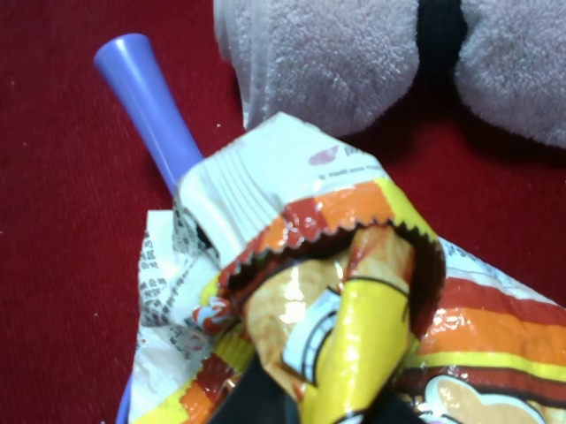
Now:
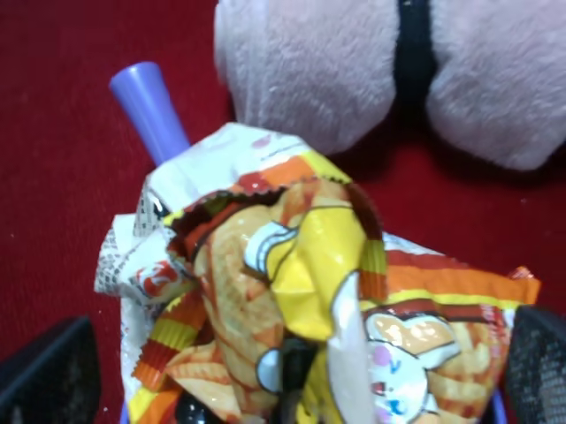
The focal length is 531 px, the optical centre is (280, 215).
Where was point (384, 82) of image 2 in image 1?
[406, 49]
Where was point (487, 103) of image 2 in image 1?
[525, 70]
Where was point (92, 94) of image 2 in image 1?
[85, 75]
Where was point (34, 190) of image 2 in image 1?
[23, 181]
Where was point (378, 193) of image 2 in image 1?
[400, 177]
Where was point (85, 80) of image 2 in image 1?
[77, 60]
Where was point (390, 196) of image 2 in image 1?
[413, 179]
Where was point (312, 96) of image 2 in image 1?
[324, 67]
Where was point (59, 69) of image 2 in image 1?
[49, 49]
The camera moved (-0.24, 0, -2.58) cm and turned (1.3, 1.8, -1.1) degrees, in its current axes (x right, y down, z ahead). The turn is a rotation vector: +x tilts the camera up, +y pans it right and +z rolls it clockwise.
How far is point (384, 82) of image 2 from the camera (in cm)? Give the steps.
In image 1: (406, 49)
Lens distortion: small
Corrected for the turn = (406, 49) rotated by (-1.3, -1.8, 1.1) degrees = (391, 65)
Disparity in y = 65 - 82 = -17 px
Pixels from centre = 65 - 215 = -150 px
Depth = (focal length · move down - pixels from centre · move ahead) / disparity = (531 · 0 - (-150) · (-2.58)) / (-17) = (0 - 387) / (-17) = -387 / (-17) = 22.8 cm
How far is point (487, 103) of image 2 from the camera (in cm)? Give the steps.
In image 1: (525, 70)
Lens distortion: small
Corrected for the turn = (525, 70) rotated by (-1.3, -1.8, 1.1) degrees = (506, 89)
Disparity in x = 506 - 487 = 19 px
Pixels from centre = 506 - 280 = 226 px
Depth = (focal length · move right - pixels from centre · move ahead) / disparity = (531 · (-0.24) - 226 · (-2.58)) / 19 = (-127.44 - (-583.08)) / 19 = 455.64 / 19 = 24.0 cm
